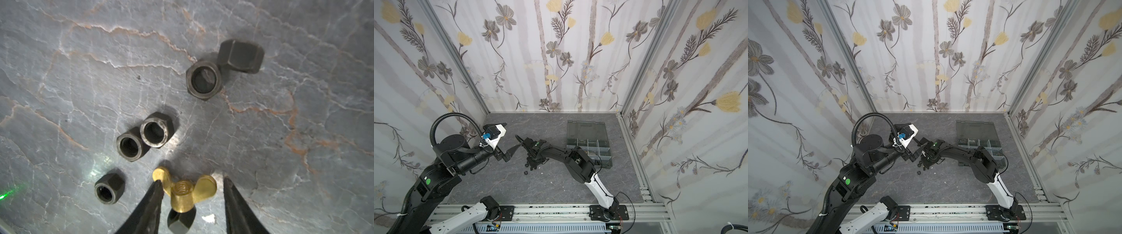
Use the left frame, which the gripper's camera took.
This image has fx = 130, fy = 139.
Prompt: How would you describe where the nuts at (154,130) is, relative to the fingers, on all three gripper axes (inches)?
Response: 1.3 to the left; 1.3 up; 0.9 forward

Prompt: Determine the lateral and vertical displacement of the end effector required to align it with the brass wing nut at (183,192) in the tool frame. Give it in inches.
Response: 0.4 to the left; 0.0 down

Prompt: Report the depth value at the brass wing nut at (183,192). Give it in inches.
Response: 3.7

